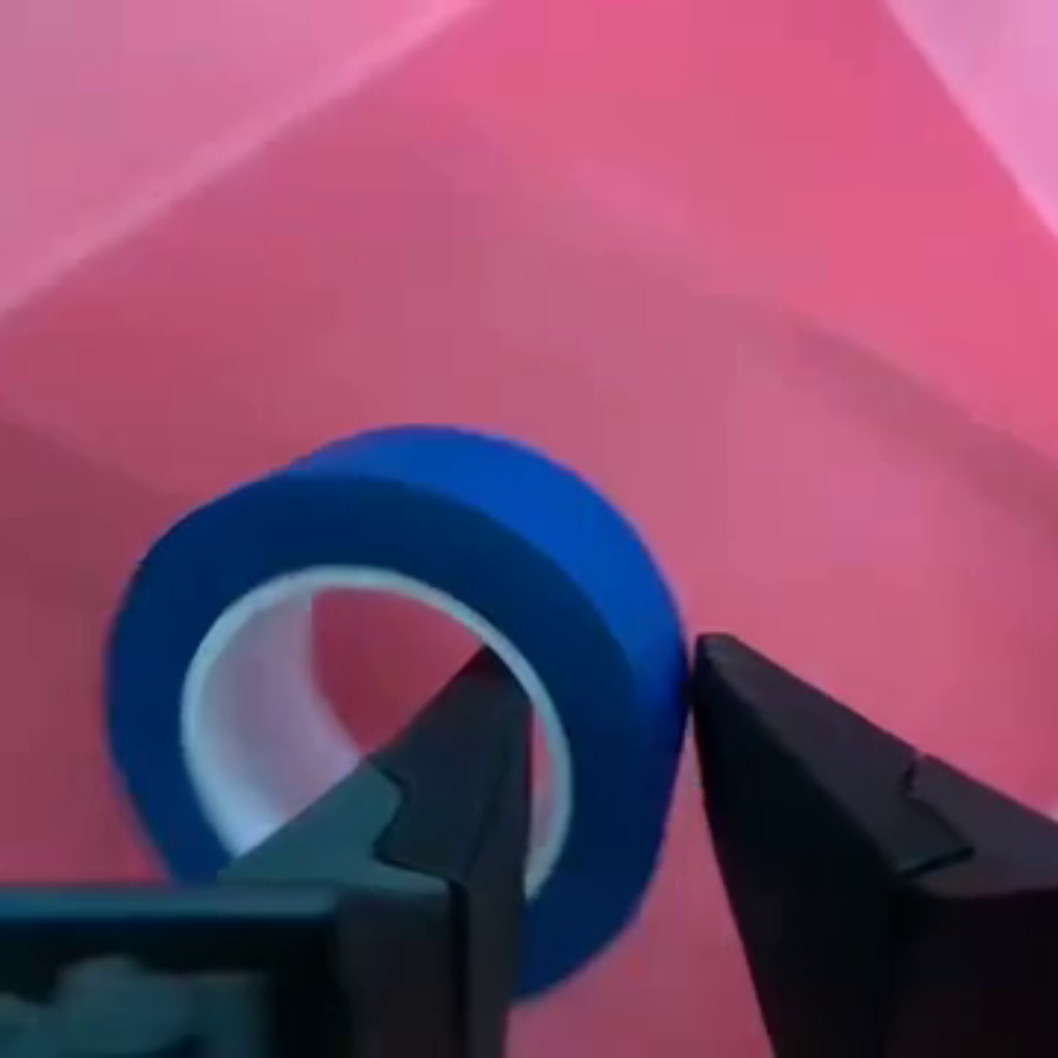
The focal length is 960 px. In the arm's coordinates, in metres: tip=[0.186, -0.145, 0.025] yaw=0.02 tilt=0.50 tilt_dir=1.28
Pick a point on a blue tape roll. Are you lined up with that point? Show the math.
Blue tape roll: at (389, 692)
Spot straight below the gripper: (635, 686)
Error right in the image ~ -0.027 m
Error up in the image ~ -0.002 m
Image right, in the arm's axes = (cos(yaw), sin(yaw)) = (cos(0.02), sin(0.02)) = (1.000, 0.020)
Image up, in the arm's axes = (-sin(yaw), cos(yaw)) = (-0.020, 1.000)
Move = error right * image right + error up * image up = -0.027 * (1.000, 0.020) + (-0.002) * (-0.020, 1.000) = (-0.027, -0.003) m
Target = tip + move = (0.186, -0.145) + (-0.027, -0.003) = (0.159, -0.148) m
Distance to move = sqrt((-0.027)**2 + (-0.003)**2) = 0.027 m
Lined up (within 0.02 m)? 0.027 >= 0.02, so no
